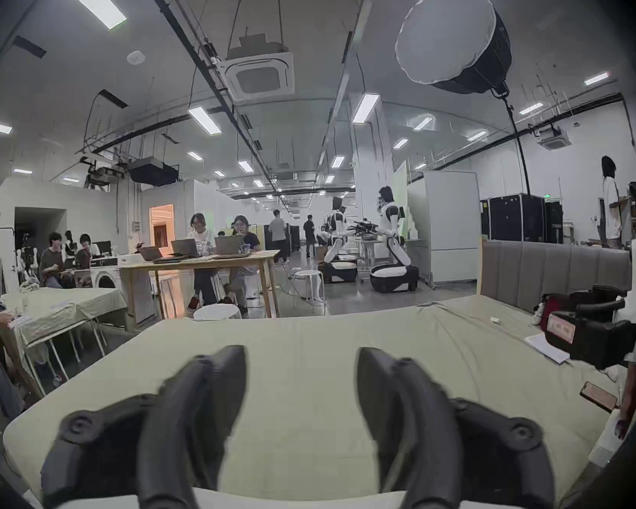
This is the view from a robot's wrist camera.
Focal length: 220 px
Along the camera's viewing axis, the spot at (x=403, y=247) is 328 cm out.
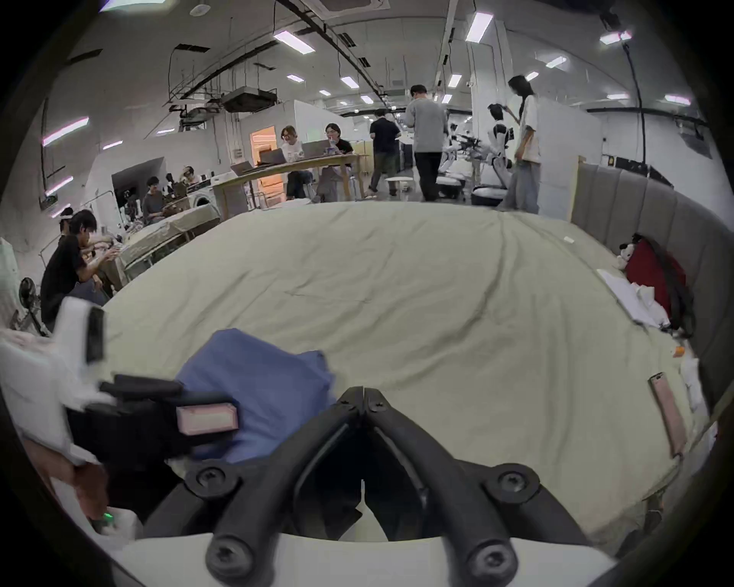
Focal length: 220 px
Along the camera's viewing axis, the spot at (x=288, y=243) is 62 cm out.
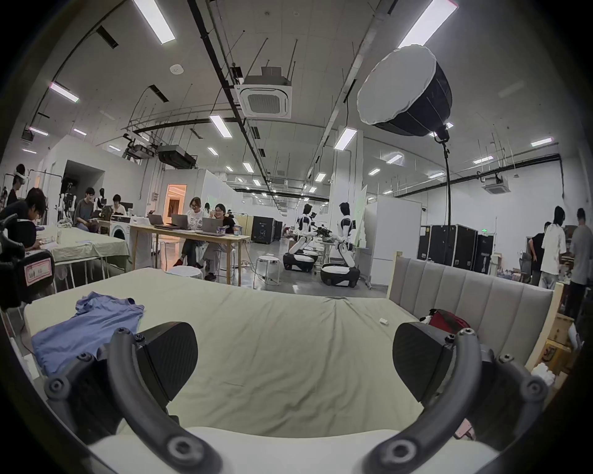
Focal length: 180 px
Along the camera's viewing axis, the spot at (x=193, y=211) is 268 cm out.
